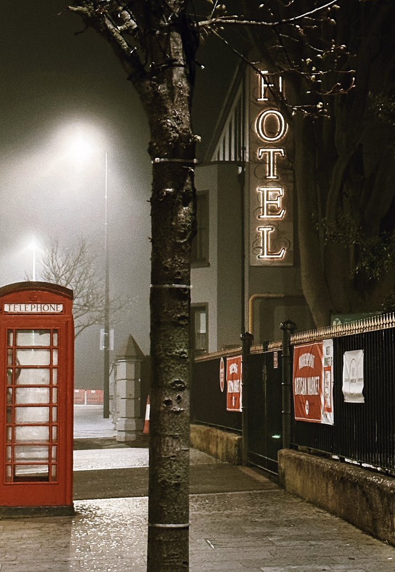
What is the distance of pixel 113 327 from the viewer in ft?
238

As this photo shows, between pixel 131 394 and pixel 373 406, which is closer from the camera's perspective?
pixel 373 406

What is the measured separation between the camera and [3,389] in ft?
33.9

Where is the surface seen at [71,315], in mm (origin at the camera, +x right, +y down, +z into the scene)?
(-1444, 336, 10444)

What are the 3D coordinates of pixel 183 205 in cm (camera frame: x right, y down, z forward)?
(-8, -43, 487)

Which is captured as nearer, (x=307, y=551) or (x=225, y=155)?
(x=307, y=551)

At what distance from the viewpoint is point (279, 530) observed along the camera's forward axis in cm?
912

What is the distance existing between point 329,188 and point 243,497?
10054 millimetres

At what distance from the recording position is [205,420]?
1932cm

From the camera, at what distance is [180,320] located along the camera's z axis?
4808 mm

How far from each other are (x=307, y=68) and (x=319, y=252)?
1342cm

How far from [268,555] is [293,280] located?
1609 centimetres

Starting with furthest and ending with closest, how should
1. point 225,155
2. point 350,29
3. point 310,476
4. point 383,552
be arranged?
point 225,155 > point 350,29 > point 310,476 > point 383,552

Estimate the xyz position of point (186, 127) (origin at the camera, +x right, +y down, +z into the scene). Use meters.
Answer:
(-0.06, -0.86, 4.93)

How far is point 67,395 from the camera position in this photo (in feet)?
34.2

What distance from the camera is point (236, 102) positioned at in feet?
90.9

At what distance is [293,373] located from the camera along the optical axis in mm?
12376

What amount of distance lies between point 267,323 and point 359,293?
160 inches

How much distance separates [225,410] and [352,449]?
7291mm

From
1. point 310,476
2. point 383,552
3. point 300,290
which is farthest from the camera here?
point 300,290

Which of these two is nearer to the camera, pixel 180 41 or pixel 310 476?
pixel 180 41

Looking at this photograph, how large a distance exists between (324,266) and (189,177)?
16.4 meters

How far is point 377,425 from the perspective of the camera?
30.3ft
